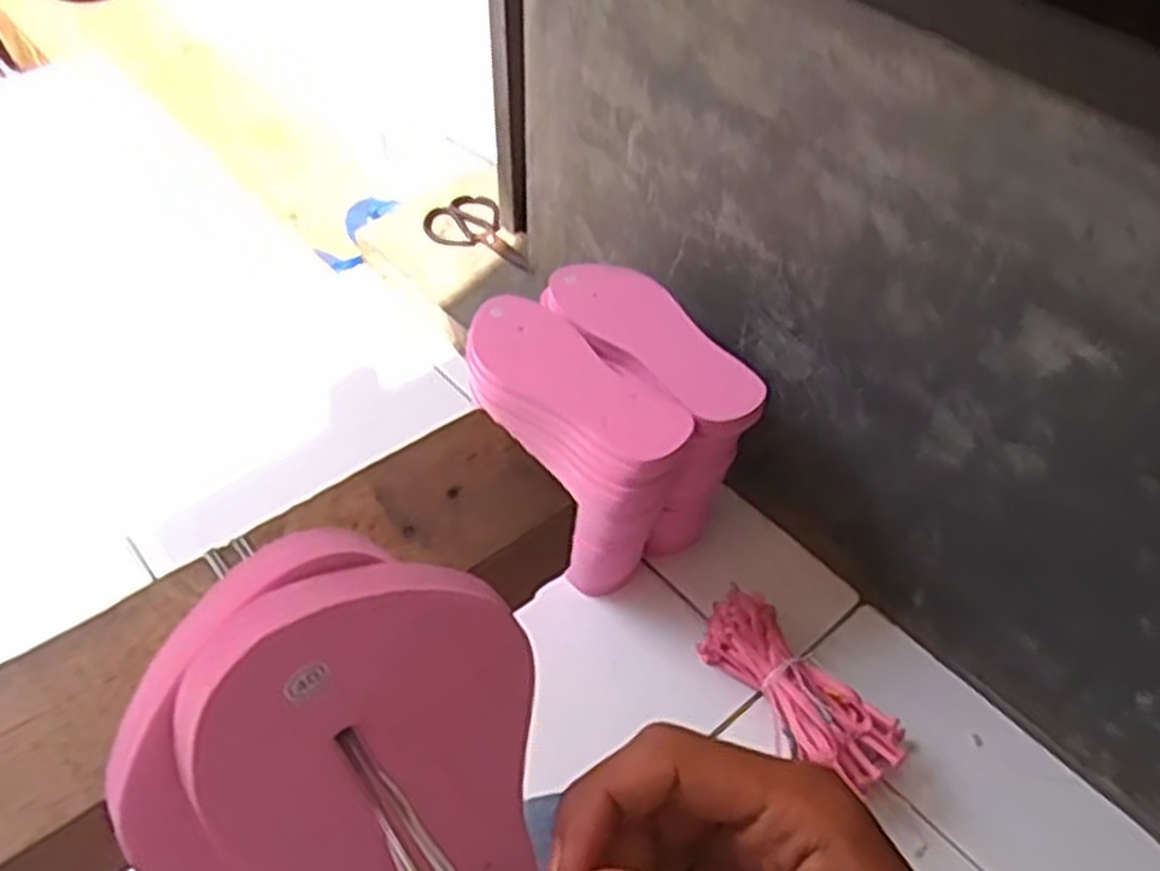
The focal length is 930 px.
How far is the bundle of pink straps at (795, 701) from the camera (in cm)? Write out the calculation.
Endpoints: (714, 604), (894, 768)
True size ≈ 21.6 cm
Apparent size = √((894 − 714)² + (768 − 604)²) = 244 px
Distance = focal length × true size ÷ apparent size = 930 × 21.6 ÷ 244 = 82.3 cm
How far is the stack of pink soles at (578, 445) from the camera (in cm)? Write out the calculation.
Endpoints: (487, 299), (630, 575)
True size ≈ 29.9 cm
Apparent size = √((630 − 487)² + (575 − 299)²) = 311 px
Distance = focal length × true size ÷ apparent size = 930 × 29.9 ÷ 311 = 89.4 cm
